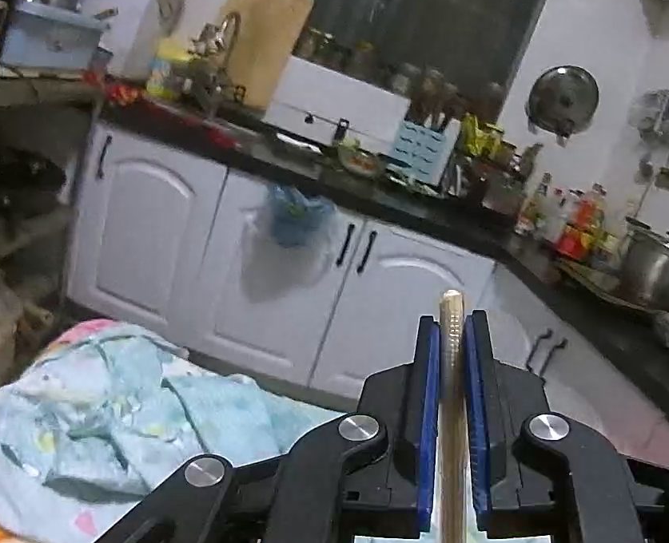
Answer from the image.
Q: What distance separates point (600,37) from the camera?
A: 166.6 centimetres.
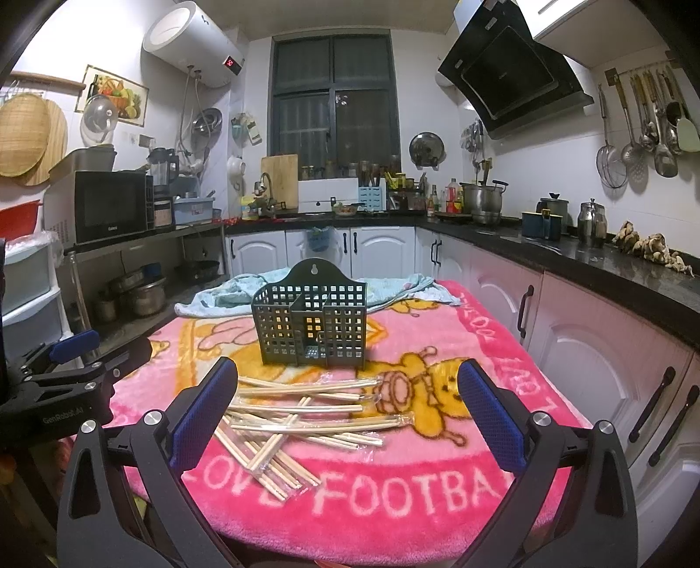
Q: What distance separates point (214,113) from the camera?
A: 153.7 centimetres.
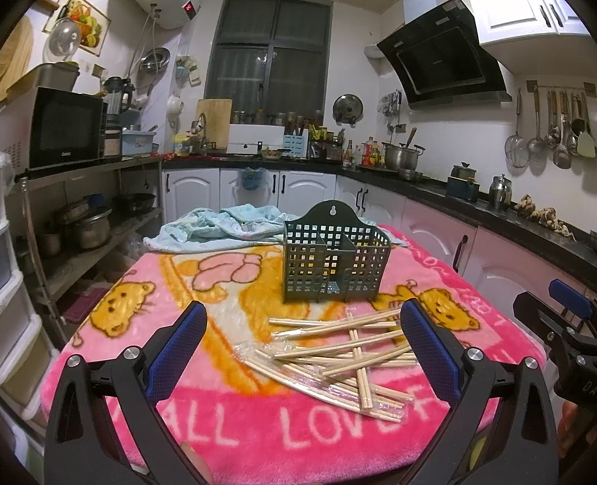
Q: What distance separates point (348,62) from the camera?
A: 179.3 centimetres.
